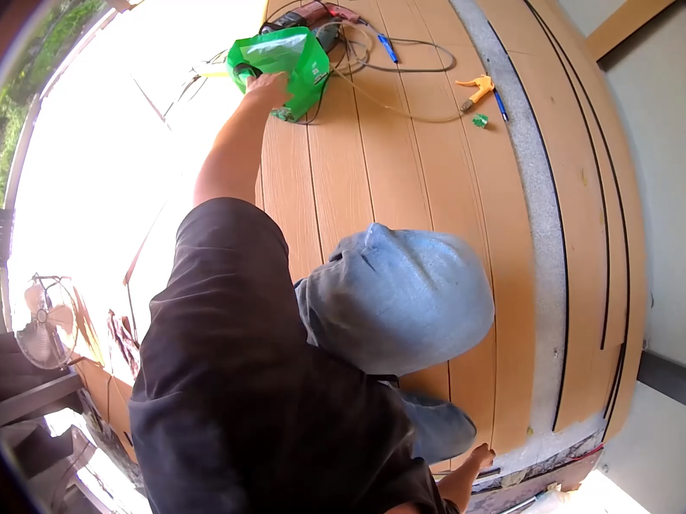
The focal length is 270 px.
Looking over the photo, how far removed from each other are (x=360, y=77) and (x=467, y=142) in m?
0.385

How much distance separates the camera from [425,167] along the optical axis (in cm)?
67.7

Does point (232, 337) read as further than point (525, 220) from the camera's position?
No

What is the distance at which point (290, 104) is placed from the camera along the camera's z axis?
0.627 meters

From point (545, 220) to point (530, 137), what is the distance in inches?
11.11

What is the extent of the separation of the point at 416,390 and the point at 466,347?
57.9 centimetres

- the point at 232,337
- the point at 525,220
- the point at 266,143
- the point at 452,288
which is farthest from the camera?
the point at 266,143

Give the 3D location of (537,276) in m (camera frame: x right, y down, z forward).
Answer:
(0.594, 0.061, 0.653)

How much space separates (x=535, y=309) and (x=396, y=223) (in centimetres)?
52.2

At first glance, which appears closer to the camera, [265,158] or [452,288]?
[452,288]

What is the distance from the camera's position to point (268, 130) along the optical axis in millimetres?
735

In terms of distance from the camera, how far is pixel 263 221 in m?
0.266

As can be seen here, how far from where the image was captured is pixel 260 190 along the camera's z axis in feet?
2.407

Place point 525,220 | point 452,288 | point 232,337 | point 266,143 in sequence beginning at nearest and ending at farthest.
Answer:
point 232,337
point 452,288
point 525,220
point 266,143

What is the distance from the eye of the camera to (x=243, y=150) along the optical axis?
1.073ft

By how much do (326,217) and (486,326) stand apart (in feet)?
1.815

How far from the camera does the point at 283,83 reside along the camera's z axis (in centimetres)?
46.3

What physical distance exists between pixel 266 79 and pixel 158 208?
65.9 centimetres

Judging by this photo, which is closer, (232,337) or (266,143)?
(232,337)

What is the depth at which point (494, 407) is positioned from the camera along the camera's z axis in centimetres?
67.5

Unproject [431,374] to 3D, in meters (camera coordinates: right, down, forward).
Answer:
(0.250, 0.344, 0.689)

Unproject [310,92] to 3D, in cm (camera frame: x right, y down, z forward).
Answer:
(-10.2, -46.0, 64.0)

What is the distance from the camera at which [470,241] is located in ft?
2.183
